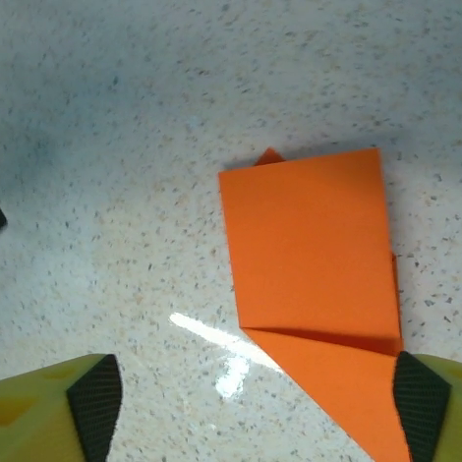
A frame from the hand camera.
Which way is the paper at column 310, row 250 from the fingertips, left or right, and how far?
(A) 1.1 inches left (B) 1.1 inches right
B
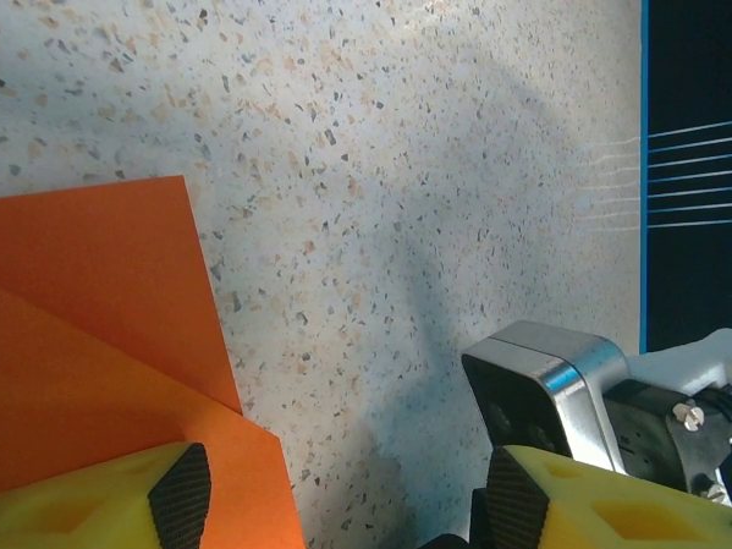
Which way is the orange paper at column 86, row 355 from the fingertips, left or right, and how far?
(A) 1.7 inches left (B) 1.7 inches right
A
